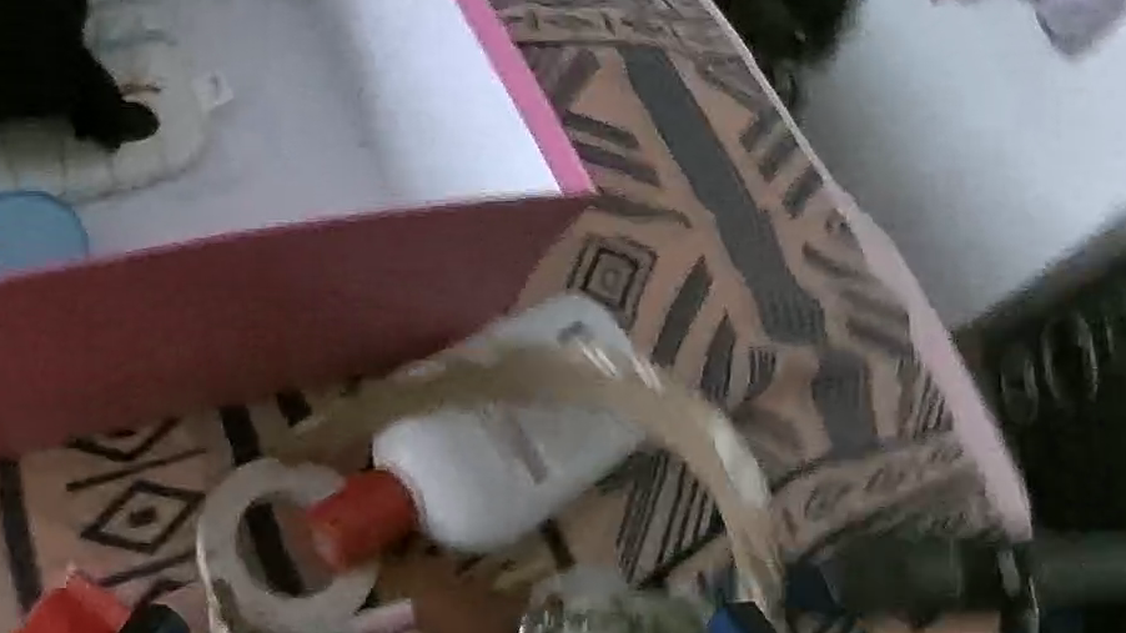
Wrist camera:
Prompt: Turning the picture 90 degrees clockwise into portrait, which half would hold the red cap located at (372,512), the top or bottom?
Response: top

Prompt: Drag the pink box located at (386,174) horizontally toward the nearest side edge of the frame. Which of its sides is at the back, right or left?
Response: right

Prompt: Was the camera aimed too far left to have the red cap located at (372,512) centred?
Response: no

